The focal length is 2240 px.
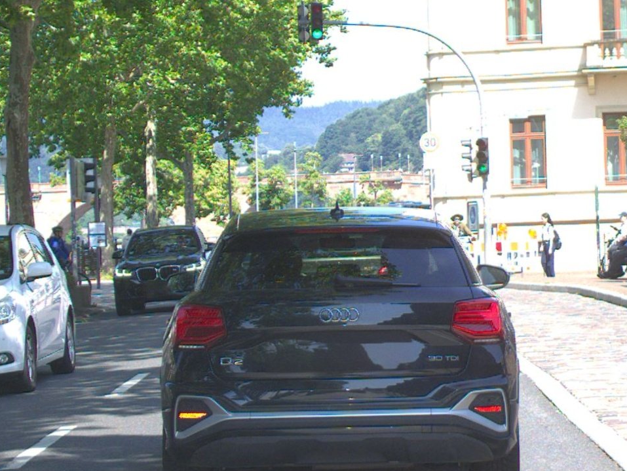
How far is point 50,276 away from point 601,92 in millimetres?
44081

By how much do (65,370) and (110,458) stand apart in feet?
25.0

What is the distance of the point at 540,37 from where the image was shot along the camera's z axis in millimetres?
64771

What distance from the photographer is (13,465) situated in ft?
45.1

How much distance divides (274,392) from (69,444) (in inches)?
191

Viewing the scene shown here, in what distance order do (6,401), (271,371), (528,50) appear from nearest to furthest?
(271,371) → (6,401) → (528,50)

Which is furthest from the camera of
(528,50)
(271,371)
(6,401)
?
(528,50)

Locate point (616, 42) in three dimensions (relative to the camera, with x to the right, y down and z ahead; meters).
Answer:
(8.64, -5.45, 63.86)

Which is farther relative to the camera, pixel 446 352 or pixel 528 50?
pixel 528 50

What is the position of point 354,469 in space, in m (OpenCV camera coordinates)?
(0.19, 1.08, 10.44)

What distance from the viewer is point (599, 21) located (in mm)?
64337

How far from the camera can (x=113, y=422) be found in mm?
16795

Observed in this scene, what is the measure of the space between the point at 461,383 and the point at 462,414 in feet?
0.49

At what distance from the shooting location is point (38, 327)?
20779mm

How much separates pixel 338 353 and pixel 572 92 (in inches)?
2156

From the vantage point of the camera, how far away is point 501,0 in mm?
64803

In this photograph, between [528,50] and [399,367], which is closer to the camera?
[399,367]

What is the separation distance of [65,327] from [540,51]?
44105 mm

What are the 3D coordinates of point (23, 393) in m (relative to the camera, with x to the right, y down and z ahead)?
(-2.67, 1.45, 20.77)

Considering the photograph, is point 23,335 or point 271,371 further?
point 23,335

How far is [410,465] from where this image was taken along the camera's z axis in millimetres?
10285

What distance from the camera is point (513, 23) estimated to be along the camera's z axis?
6476cm

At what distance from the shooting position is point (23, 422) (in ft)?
56.8
